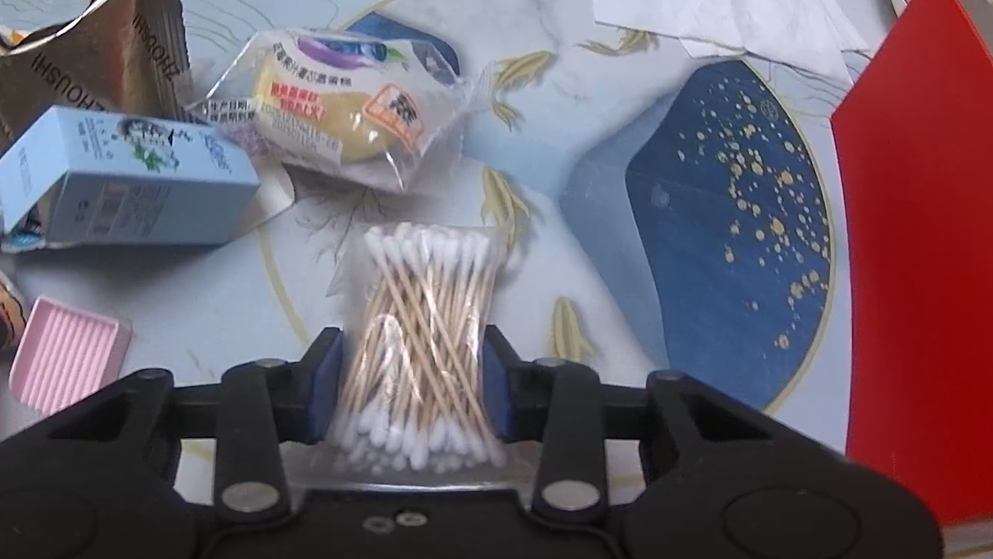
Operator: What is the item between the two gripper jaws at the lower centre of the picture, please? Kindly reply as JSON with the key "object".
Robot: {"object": "pack of cotton swabs"}
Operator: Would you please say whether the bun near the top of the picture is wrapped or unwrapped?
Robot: The bun is wrapped in clear plastic packaging.
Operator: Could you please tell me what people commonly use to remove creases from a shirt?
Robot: A clothes iron.
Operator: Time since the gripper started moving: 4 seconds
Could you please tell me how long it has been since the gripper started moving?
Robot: It has been 4 seconds since the gripper started moving.
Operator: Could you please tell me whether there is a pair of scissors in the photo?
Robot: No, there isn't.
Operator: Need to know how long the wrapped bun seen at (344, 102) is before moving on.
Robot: approx. 0.077 meters
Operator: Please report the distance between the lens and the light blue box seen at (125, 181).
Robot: approx. 0.130 meters
